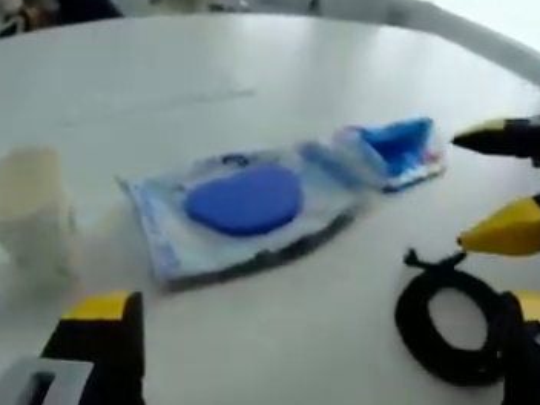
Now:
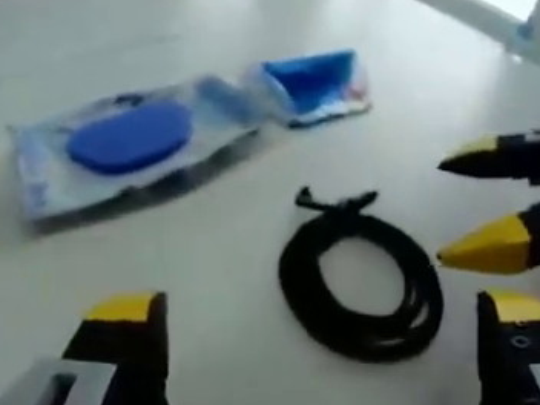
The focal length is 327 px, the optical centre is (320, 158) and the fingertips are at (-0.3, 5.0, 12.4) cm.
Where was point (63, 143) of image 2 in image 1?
[181, 202]
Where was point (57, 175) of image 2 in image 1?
[180, 234]
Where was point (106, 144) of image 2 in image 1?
[228, 207]
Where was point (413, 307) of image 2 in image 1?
[497, 344]
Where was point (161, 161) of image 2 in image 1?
[285, 226]
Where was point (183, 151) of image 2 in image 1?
[301, 215]
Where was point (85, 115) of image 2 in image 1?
[196, 174]
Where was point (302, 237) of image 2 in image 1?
[412, 291]
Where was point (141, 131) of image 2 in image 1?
[259, 194]
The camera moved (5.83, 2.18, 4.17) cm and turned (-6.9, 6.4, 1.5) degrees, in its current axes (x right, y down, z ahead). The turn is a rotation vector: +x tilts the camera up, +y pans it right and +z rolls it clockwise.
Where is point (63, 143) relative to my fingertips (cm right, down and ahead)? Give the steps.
In image 1: (181, 202)
Lens distortion: too large to triangulate
Depth by eye ≈ 19.8 cm
Right of the camera ≈ -20.2 cm
Down from the camera ≈ -1.2 cm
Offset = (right, down, depth) − fingertips = (-20.2, -1.2, 19.8) − (-0.3, 5.0, 12.4) = (-19.9, -6.2, 7.4) cm
Is that point where the fingertips would close? no
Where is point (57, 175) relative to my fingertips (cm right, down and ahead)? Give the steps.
In image 1: (180, 234)
Lens distortion: too large to triangulate
Depth by eye ≈ 17.5 cm
Right of the camera ≈ -18.6 cm
Down from the camera ≈ 1.2 cm
Offset = (right, down, depth) − fingertips = (-18.6, 1.2, 17.5) − (-0.3, 5.0, 12.4) = (-18.3, -3.8, 5.1) cm
Is that point where the fingertips would close? no
